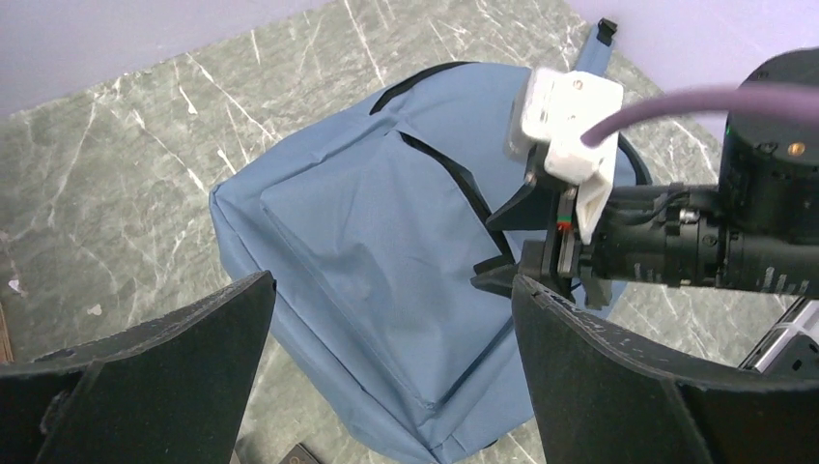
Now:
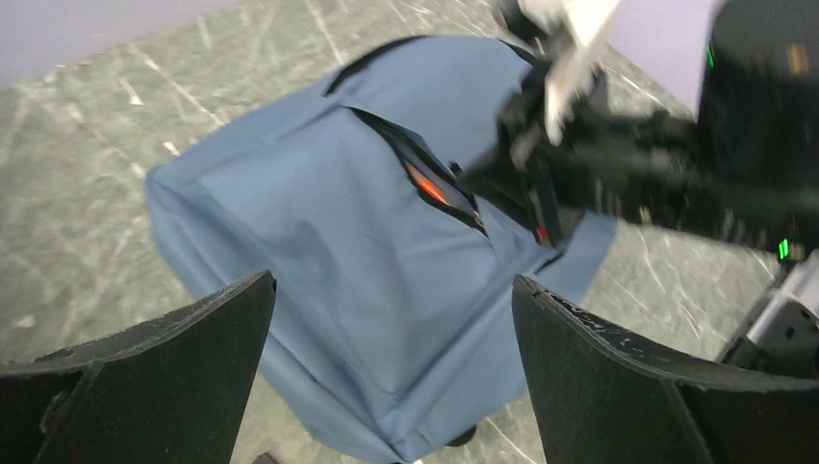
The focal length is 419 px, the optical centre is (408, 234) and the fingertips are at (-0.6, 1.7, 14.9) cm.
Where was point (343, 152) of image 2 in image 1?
[392, 174]
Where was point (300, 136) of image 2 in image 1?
[351, 155]
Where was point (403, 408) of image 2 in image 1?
[440, 417]
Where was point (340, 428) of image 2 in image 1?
[383, 431]
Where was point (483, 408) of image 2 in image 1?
[509, 421]
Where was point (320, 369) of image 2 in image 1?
[366, 378]
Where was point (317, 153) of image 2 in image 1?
[368, 174]
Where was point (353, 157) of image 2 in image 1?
[402, 179]
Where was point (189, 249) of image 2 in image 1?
[250, 262]
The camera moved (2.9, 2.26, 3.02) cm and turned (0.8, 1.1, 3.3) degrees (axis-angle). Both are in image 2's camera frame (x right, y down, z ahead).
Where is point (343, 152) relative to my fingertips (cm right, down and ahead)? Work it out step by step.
Same point in image 1: (392, 174)
Lens distortion: small
Without the rotation = (392, 174) rotated by (-0.8, -1.1, -3.3) degrees = (381, 181)
Parallax in x = 381 - 343 = 38 px
Pixels from centre = 381 - 408 = -27 px
Depth = (focal length × move right - pixels from centre × move ahead) / parallax = (419 × 2.9 - (-27) × 3.02) / 38 = (1215.1 - (-81.54)) / 38 = 1296.64 / 38 = 34.1 cm
Right of the camera = (x - centre x) × depth / focal length = (343 - 408) × 34.1 / 419 = -5.3 cm
Down from the camera = (y - centre y) × depth / focal length = (152 - 234) × 34.1 / 419 = -6.7 cm
From the fingertips = (right, down, depth) - fingertips = (-5.3, -6.7, 34.1) - (-0.6, 1.7, 14.9) = (-4.7, -8.4, 19.2) cm
Between the fingers? no
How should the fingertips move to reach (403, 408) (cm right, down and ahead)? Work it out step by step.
Same point in image 1: (440, 417)
Lens distortion: small
Without the rotation = (440, 417) rotated by (-0.8, -1.1, -3.3) degrees = (443, 422)
Parallax in x = 443 - 403 = 40 px
Pixels from centre = 443 - 408 = 35 px
Depth = (focal length × move right - pixels from centre × move ahead) / parallax = (419 × 2.9 - 35 × 3.02) / 40 = (1215.1 - 105.7) / 40 = 1109.4 / 40 = 27.7 cm
Right of the camera = (x - centre x) × depth / focal length = (403 - 408) × 27.7 / 419 = -0.3 cm
Down from the camera = (y - centre y) × depth / focal length = (408 - 234) × 27.7 / 419 = 11.5 cm
From the fingertips = (right, down, depth) - fingertips = (-0.3, 11.5, 27.7) - (-0.6, 1.7, 14.9) = (0.3, 9.8, 12.8) cm
Between the fingers? no
